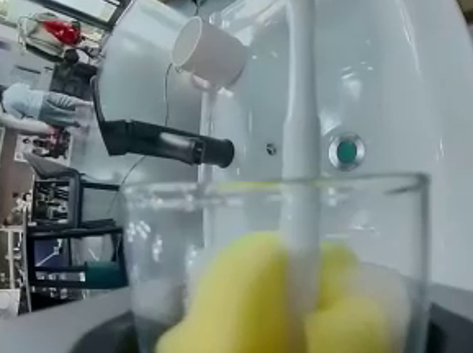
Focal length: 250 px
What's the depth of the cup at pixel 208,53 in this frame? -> 333 millimetres
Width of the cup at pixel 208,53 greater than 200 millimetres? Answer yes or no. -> no
